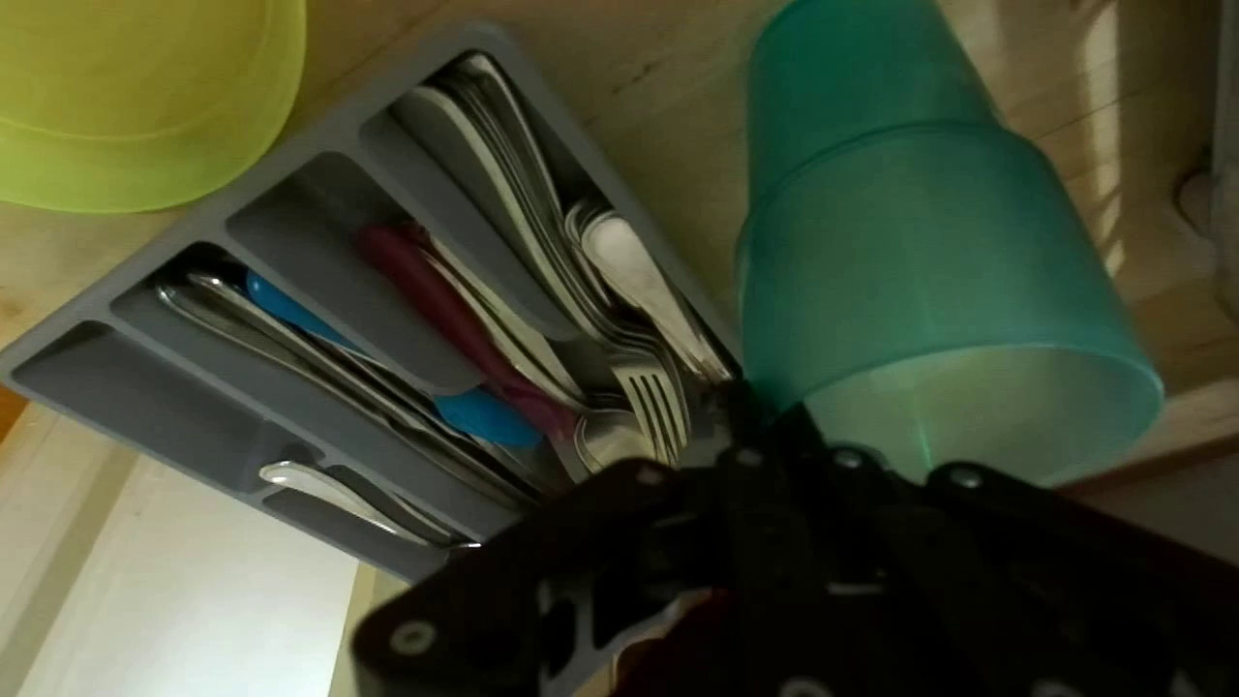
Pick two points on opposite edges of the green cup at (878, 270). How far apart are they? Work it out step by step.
Real size ≈ 7.5 cm
Edges: (743, 338), (1058, 180)
Size in pixels = √((1058 - 743)² + (338 - 180)²) = 352 px
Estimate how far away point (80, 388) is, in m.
0.301
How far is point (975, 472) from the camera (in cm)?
11.9
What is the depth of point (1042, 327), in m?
0.124
